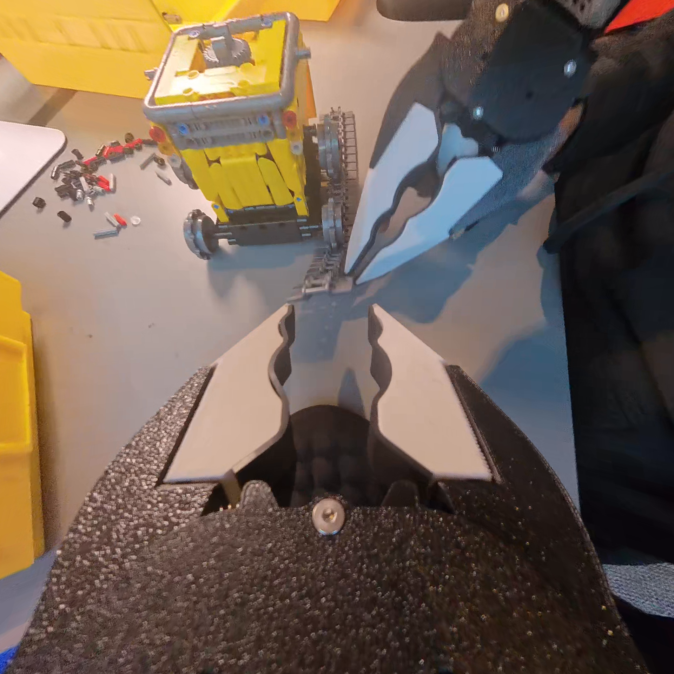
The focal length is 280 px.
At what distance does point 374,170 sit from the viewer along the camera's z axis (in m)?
0.171

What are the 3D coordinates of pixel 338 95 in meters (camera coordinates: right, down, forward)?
(0.002, -0.288, 0.337)

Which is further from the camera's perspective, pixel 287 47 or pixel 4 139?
pixel 4 139

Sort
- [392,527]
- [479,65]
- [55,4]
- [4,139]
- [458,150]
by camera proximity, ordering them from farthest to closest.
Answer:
[4,139] → [55,4] → [458,150] → [479,65] → [392,527]

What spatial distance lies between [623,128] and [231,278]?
31.9 cm

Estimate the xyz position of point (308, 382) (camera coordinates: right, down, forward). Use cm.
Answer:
(-2.1, 3.3, 20.6)

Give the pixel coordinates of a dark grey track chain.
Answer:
(321, 270)

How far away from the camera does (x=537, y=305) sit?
0.713 ft

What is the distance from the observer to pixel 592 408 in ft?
0.603

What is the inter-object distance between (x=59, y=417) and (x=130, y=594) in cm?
23.8

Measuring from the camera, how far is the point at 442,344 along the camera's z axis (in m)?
0.211

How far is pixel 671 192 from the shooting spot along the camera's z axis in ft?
0.547

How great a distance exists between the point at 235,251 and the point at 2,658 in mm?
258

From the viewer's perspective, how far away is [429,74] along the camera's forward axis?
155mm

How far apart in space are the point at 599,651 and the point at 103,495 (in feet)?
0.289

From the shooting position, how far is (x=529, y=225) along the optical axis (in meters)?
0.247

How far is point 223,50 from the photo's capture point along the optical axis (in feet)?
0.549

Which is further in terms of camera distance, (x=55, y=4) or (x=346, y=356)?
(x=55, y=4)
